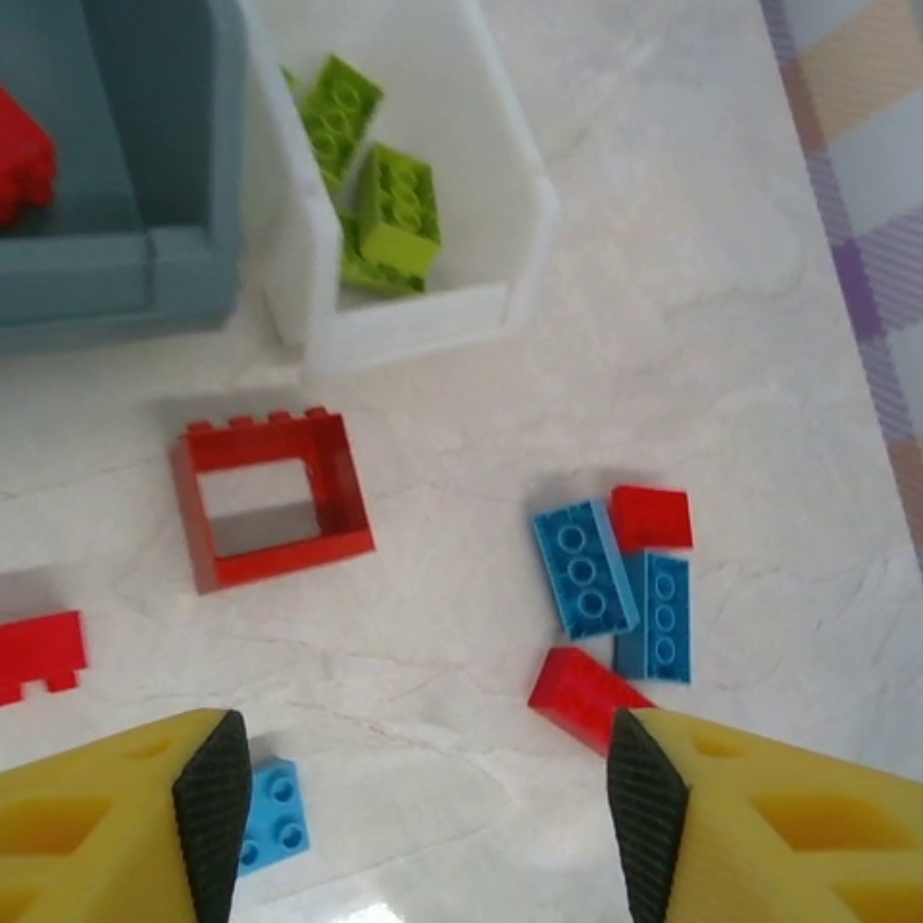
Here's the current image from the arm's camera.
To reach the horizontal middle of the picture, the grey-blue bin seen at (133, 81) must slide right.
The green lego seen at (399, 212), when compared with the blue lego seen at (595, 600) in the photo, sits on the left.
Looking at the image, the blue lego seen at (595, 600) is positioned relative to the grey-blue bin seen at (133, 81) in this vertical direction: down.
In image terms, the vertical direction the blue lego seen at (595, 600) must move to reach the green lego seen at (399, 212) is up.
